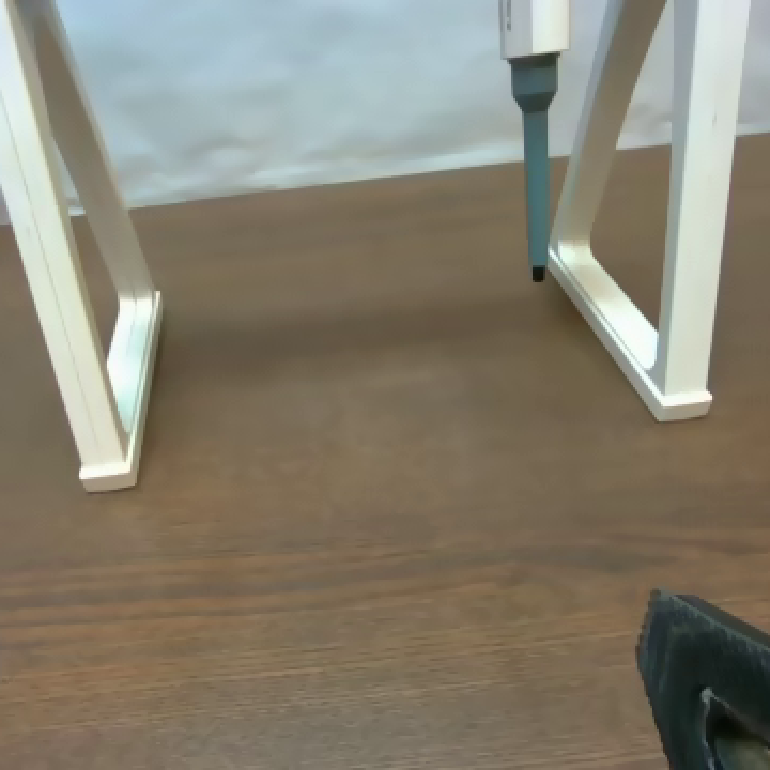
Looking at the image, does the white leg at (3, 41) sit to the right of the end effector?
no
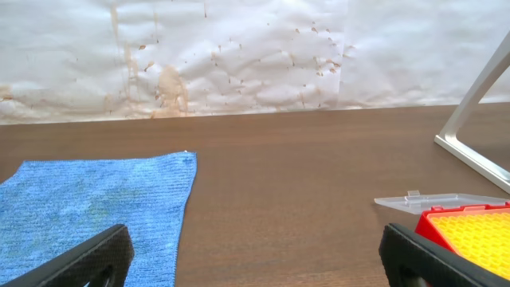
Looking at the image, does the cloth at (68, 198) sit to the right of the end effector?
no
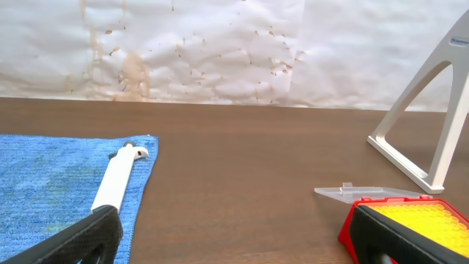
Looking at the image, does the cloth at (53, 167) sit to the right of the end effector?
no
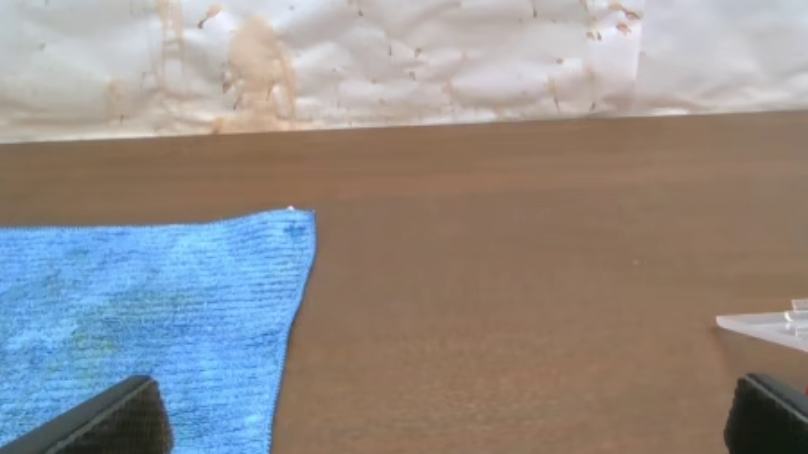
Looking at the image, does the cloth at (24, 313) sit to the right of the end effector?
no
